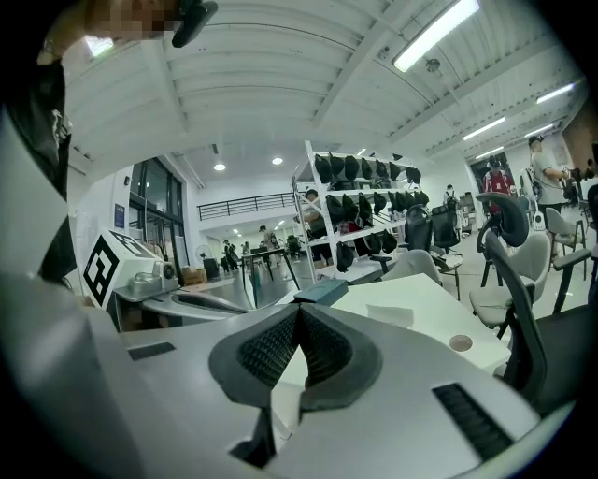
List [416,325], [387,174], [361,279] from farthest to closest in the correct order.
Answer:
[387,174]
[361,279]
[416,325]

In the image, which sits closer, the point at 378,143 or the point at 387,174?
the point at 387,174

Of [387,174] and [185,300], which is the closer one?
[185,300]

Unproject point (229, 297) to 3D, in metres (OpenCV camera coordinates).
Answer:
(-1.578, 1.389, 2.873)

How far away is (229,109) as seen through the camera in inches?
57.18

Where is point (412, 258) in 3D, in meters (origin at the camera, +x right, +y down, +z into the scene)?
(0.948, 0.196, 1.005)

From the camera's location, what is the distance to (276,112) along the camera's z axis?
1.730 m

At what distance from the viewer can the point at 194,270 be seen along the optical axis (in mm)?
4761

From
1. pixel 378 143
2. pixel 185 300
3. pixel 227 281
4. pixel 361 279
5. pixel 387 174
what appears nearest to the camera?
pixel 185 300

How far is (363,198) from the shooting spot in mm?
1325

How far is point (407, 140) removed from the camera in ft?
8.836

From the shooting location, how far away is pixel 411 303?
0.422m

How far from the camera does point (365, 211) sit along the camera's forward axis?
1321 millimetres

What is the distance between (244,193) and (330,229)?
6.951 metres

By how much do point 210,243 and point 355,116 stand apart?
785.4 cm

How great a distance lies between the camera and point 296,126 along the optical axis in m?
2.096

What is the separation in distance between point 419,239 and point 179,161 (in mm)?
7183

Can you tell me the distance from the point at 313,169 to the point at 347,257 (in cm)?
85.1

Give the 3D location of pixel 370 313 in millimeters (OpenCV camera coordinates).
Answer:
(258, 286, 449)

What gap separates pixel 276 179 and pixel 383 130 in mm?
5847

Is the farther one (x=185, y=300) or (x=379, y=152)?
(x=379, y=152)

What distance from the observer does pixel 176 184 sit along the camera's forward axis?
488.8 centimetres

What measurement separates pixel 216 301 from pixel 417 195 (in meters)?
2.565
